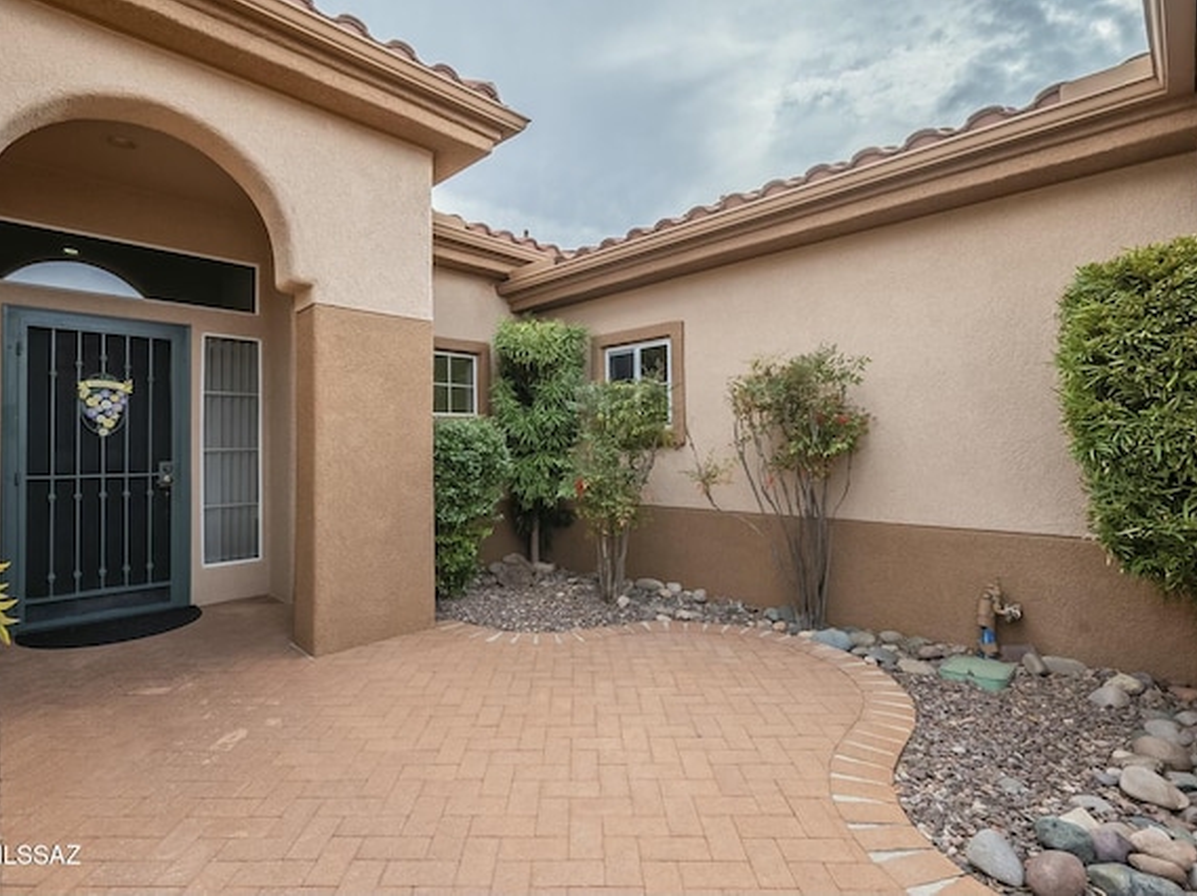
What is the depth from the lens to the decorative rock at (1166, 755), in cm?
360.7
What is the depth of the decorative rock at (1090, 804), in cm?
315.2
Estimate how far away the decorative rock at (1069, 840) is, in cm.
282.8
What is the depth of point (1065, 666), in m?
4.82
